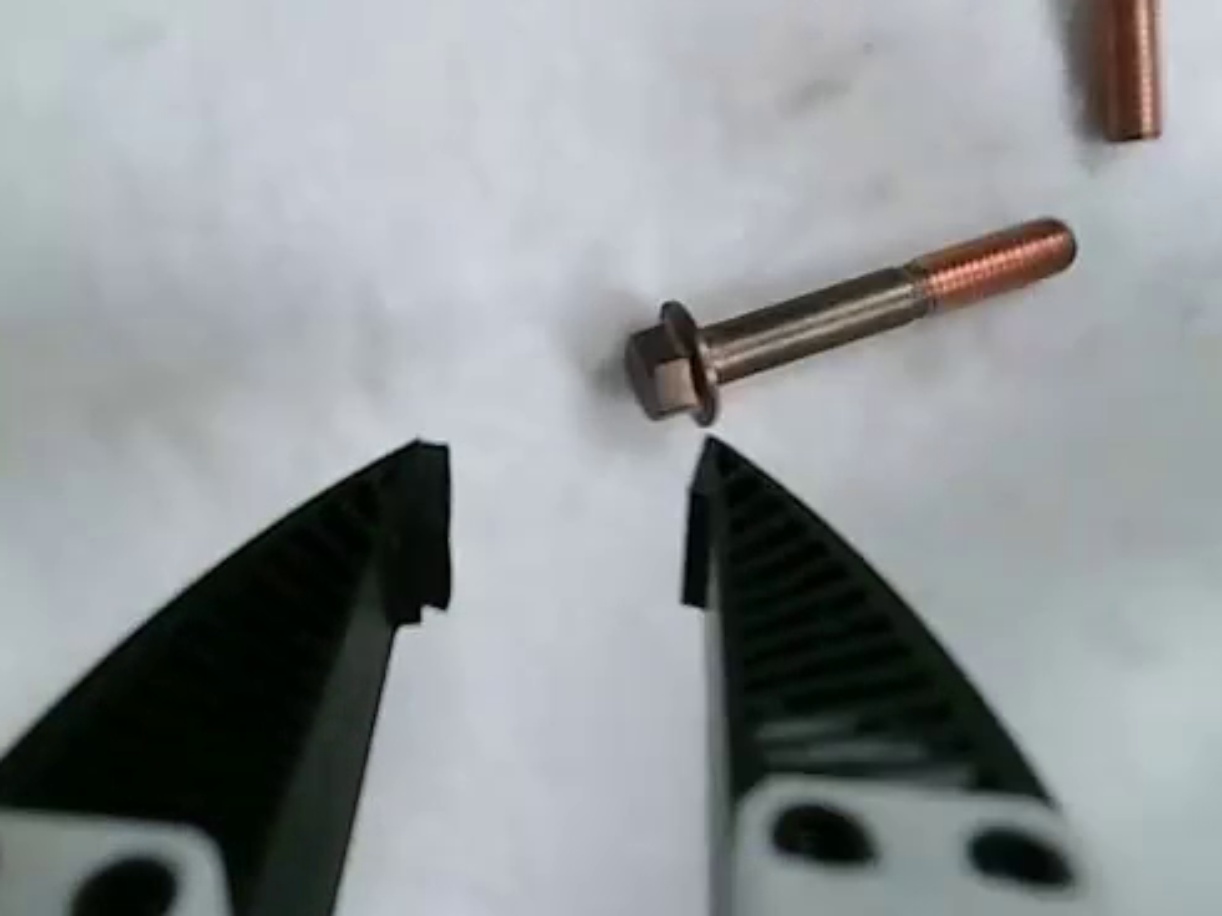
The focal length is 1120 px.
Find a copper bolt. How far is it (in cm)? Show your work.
Pixel: (680, 362)
Endpoints: (633, 387), (980, 236)
Apparent span = √((980 − 633)² + (387 − 236)²) = 378 px
Physical span ≈ 6.4 cm
Distance from the camera = focal length × physical span ÷ apparent span = 1120 × 6.4 ÷ 378 = 19.0 cm
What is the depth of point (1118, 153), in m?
0.192
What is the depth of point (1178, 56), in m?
0.192
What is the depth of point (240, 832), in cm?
7.9
